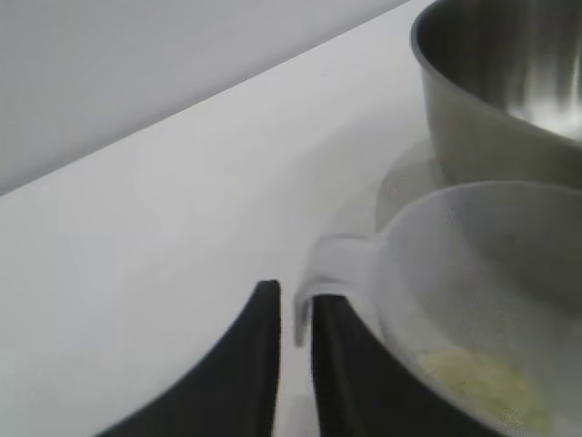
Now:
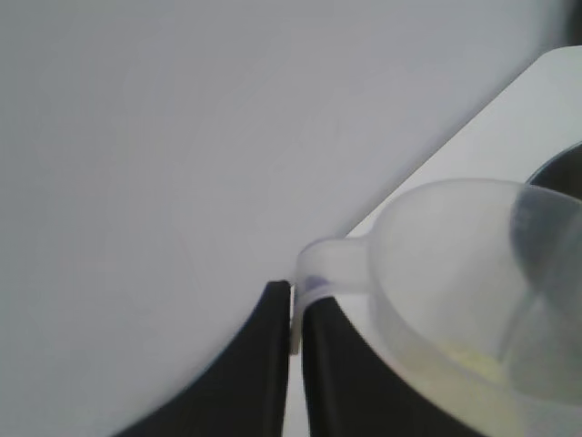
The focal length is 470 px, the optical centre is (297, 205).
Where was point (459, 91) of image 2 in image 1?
out of view
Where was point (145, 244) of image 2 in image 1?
out of view
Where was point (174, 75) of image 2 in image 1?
out of view
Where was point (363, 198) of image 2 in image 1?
[261, 53]
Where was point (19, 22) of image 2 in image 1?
out of view
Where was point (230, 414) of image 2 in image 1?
on the gripper
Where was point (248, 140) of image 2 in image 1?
out of view
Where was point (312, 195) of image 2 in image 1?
[201, 23]
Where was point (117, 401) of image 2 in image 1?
out of view
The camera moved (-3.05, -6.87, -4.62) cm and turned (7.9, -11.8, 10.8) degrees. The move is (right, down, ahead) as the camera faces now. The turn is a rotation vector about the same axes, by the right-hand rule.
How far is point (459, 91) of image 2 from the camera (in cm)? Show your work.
Same point in image 1: out of view, so can't triangulate
Estimated depth ≈ 55.6 cm
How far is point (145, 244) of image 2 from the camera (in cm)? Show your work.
Same point in image 1: out of view, so can't triangulate
Estimated depth ≈ 33.3 cm
